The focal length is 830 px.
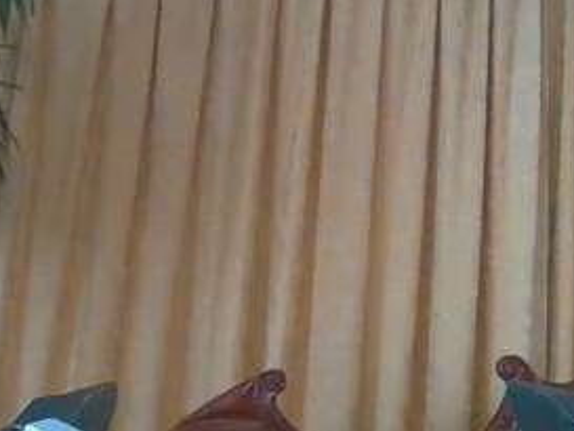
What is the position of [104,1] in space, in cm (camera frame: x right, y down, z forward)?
(-56.7, -66.5, 255.1)

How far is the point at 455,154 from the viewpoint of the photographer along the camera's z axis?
8.161 ft

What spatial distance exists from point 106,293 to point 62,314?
5.67 inches

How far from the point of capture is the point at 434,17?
2562mm

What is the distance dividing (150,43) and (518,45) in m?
1.12

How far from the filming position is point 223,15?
2558 millimetres

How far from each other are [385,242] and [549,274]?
496 millimetres

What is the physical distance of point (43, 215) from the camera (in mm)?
2473

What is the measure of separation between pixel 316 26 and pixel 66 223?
971 millimetres

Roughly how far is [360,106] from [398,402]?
2.911ft

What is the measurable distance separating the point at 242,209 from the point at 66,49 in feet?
2.41

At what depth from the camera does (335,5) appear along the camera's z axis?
101.02 inches

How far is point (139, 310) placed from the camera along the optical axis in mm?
2453

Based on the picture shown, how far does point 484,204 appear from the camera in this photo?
2469 millimetres

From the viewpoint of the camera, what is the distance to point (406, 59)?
2.54 metres

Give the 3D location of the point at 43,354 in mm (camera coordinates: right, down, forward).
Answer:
(-719, 409, 2436)

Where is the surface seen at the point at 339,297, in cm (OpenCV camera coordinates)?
(15.4, 24.0, 244.7)

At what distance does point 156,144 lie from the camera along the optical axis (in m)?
2.51
